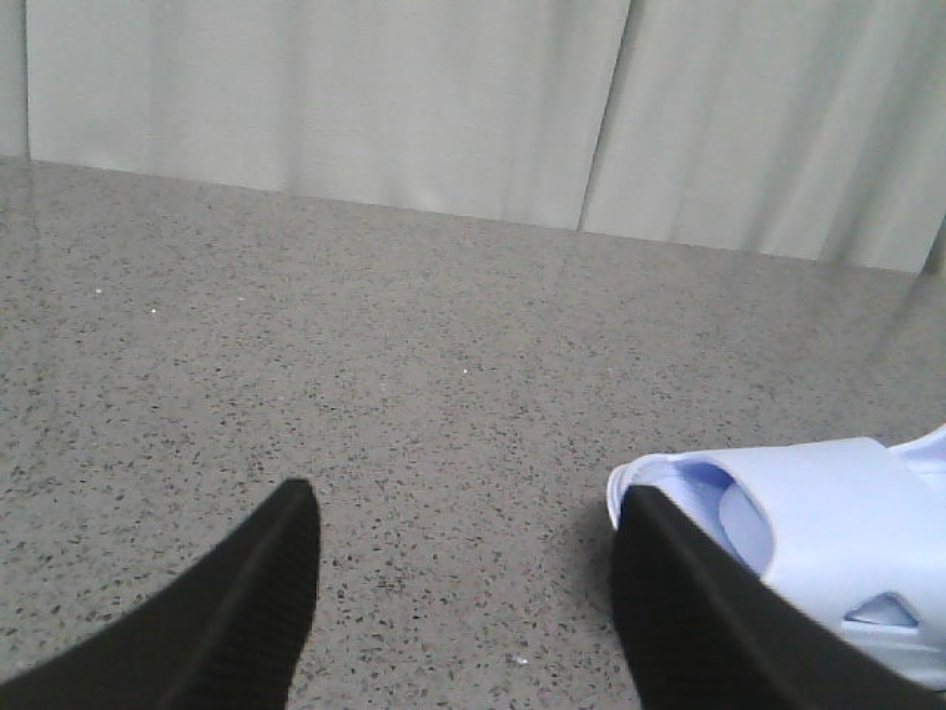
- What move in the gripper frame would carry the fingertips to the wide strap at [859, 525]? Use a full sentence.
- The fingertips will meet the wide strap at [859, 525] after a gripper-frame move of 0.137 meters right, 0.084 meters down and 0.118 meters forward.
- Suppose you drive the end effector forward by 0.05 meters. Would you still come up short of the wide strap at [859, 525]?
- Yes
